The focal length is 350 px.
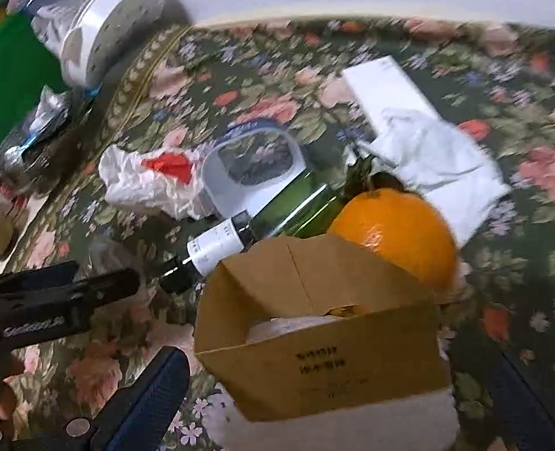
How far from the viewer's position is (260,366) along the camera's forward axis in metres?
0.109

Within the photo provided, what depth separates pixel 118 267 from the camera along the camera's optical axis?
0.225m

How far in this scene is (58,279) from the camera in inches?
9.42

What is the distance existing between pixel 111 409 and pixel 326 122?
269mm

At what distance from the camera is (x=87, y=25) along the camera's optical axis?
0.349 meters

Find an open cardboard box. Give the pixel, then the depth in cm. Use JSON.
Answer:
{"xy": [323, 333], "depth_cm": 9.9}

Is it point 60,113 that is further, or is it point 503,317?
point 60,113

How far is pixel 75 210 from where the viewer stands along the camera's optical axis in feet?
1.191

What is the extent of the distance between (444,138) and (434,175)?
0.095 ft

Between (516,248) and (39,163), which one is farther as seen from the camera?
(39,163)

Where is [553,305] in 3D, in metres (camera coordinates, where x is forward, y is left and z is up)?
(0.146, -0.150, -0.043)

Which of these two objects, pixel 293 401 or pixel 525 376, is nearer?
pixel 525 376

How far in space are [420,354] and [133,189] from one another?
21.7 cm

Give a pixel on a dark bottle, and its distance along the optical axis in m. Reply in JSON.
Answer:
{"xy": [214, 247], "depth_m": 0.222}

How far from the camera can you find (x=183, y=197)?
0.250 meters

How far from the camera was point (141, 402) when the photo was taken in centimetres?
8.2

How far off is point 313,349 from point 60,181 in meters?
0.466

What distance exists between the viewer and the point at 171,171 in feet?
0.802

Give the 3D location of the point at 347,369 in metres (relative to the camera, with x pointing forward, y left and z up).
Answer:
(0.105, -0.022, -0.046)

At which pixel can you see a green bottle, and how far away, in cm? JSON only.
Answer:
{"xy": [300, 213], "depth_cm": 20.0}
